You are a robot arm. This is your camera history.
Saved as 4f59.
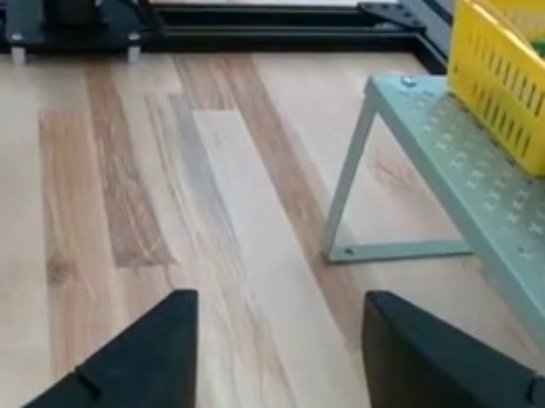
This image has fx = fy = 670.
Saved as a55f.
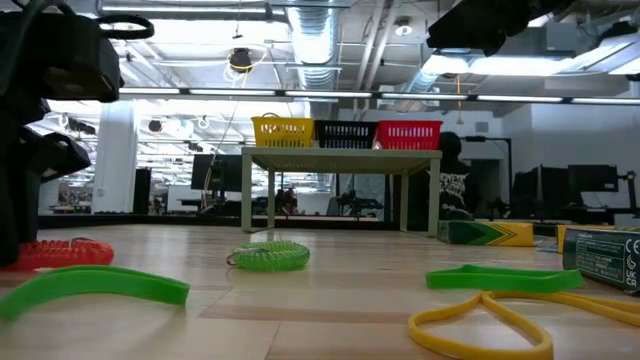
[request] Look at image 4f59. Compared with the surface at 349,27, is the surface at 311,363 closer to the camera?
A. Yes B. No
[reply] A
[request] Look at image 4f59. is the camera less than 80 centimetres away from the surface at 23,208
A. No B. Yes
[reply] B
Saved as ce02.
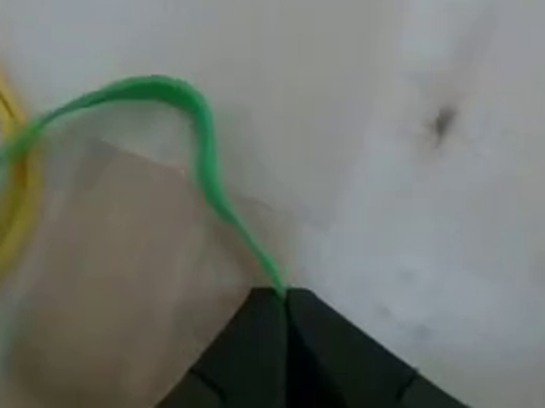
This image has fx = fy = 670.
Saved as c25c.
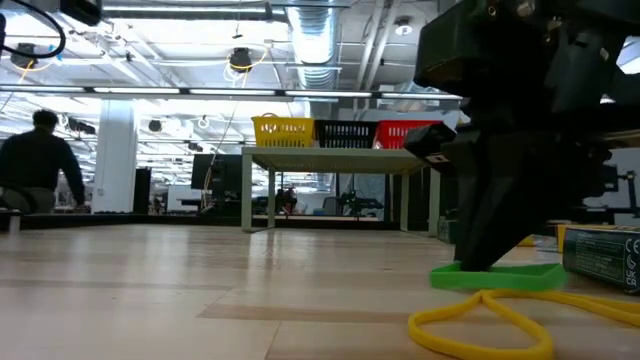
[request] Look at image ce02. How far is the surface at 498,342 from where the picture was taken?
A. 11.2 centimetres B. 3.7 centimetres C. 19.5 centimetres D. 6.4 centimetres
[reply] A
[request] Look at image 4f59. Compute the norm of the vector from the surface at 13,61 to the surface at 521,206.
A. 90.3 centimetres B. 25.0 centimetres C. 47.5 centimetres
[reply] C
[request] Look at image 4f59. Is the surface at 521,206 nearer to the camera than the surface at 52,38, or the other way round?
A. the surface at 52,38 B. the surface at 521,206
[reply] B
